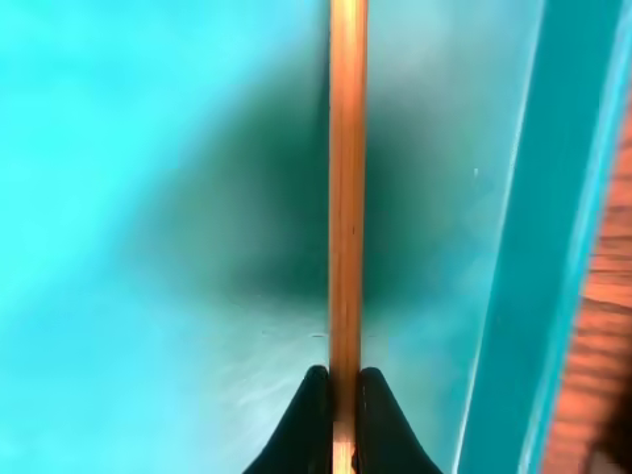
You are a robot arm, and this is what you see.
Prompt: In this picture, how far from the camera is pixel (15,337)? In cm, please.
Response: About 12.8 centimeters

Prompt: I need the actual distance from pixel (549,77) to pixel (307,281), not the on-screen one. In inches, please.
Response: About 3.1 inches

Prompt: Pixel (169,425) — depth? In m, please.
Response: About 0.130 meters

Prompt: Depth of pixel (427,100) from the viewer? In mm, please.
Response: About 104 millimeters

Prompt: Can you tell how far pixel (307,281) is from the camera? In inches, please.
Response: About 4.6 inches

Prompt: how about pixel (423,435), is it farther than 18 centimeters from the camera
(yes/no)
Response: No

